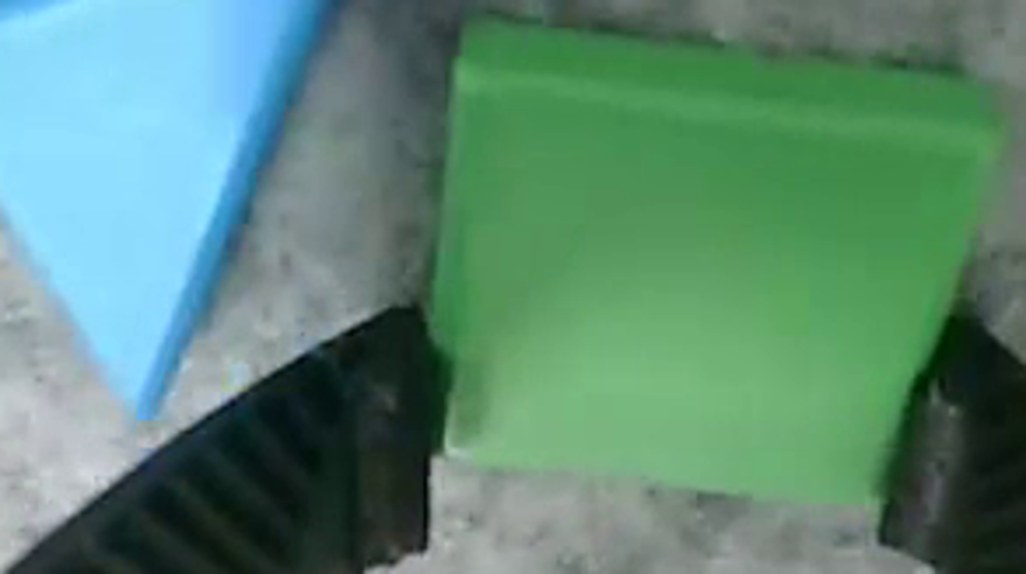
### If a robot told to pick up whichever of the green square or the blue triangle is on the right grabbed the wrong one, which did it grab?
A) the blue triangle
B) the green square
A

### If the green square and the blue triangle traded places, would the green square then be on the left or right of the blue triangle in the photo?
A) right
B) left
B

